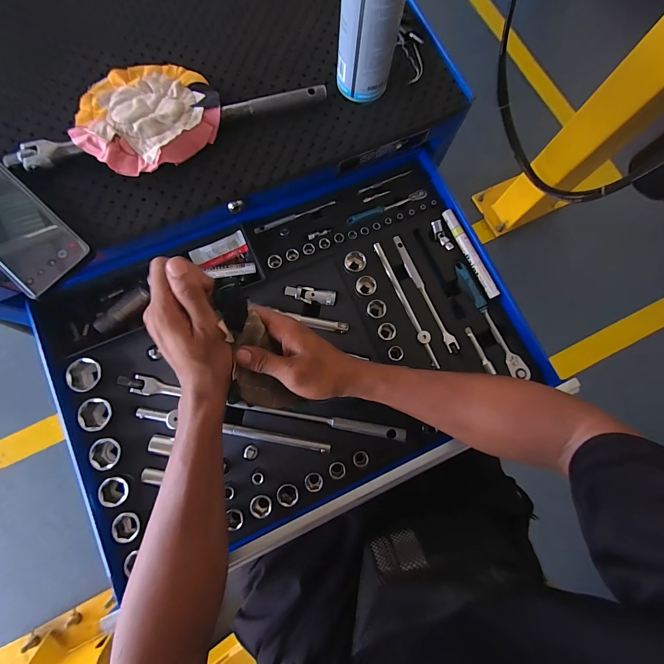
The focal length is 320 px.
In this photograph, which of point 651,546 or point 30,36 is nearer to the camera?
point 651,546

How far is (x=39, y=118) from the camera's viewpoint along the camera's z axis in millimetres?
381

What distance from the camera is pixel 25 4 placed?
0.408 m

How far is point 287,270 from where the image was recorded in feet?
1.449

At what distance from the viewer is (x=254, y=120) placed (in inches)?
15.09

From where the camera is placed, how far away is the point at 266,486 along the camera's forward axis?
1.259 feet

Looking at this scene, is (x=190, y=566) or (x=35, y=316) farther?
(x=35, y=316)

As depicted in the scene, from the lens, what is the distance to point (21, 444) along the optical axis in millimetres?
1222

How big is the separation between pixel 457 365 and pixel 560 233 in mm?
1457

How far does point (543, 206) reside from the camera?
1.301 m

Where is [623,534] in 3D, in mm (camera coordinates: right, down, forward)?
(211, 147, 232)

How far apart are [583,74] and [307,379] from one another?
83.07 inches

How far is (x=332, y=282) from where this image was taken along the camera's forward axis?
444 millimetres

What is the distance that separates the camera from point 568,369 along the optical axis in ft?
5.095

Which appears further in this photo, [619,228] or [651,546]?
[619,228]

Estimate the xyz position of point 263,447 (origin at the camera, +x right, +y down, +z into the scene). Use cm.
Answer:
(-8.6, 14.5, 40.1)

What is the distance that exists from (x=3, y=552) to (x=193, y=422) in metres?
1.377

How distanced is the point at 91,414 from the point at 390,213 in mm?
475

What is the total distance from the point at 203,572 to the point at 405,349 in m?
0.319

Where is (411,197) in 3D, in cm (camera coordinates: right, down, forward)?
(11.6, -19.6, 46.4)

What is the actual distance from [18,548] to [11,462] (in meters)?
0.304

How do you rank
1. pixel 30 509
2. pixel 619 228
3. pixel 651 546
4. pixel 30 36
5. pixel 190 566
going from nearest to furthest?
pixel 651 546
pixel 190 566
pixel 30 36
pixel 30 509
pixel 619 228

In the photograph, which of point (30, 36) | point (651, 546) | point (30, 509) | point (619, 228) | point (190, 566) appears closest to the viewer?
point (651, 546)
